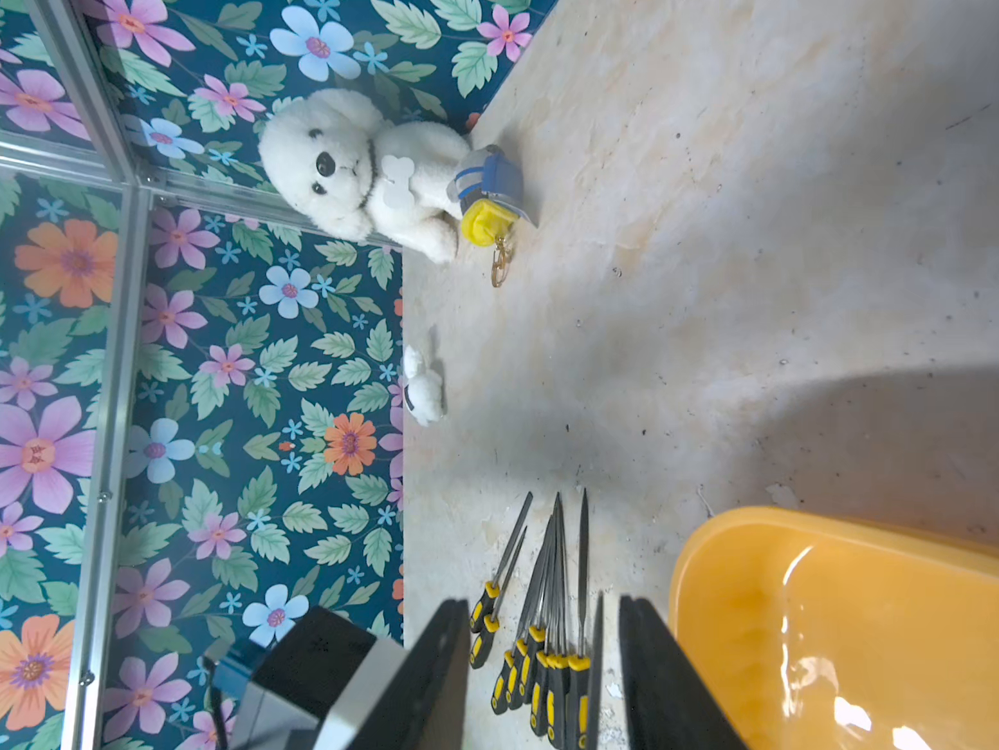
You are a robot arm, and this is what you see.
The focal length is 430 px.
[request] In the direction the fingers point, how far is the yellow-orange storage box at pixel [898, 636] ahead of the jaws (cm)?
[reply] 5
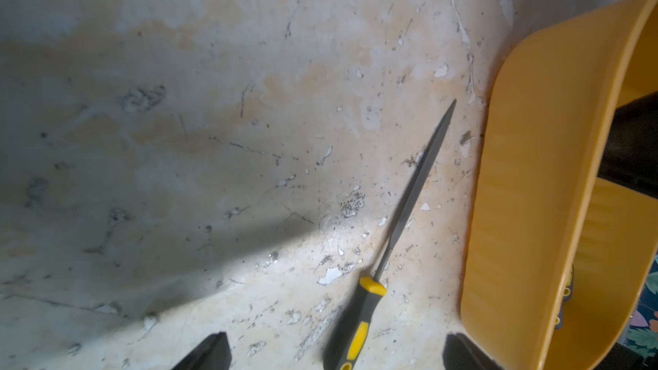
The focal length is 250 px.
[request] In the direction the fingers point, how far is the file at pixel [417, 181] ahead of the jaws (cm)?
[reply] 8
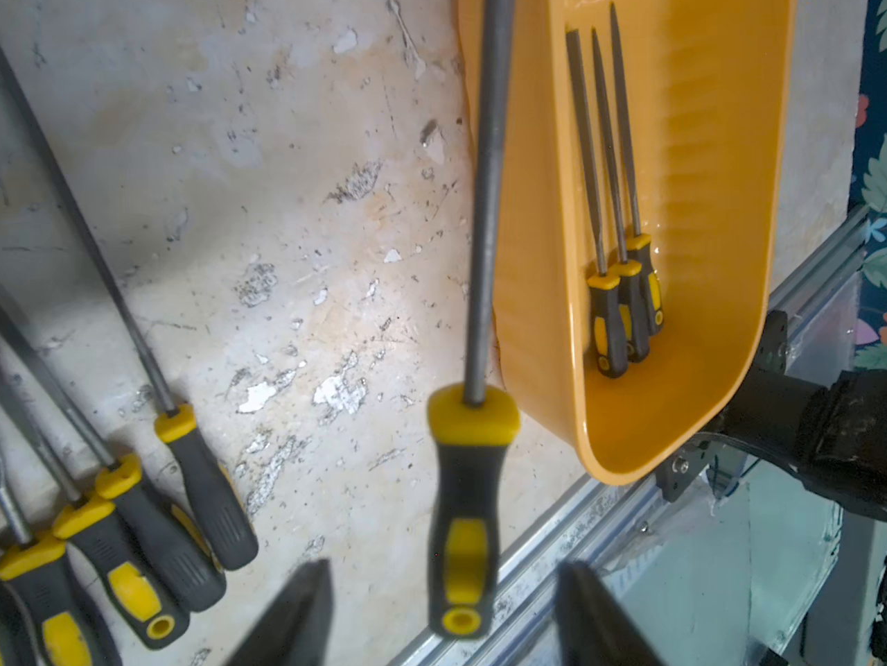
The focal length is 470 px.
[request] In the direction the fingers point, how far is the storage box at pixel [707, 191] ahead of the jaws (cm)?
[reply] 21
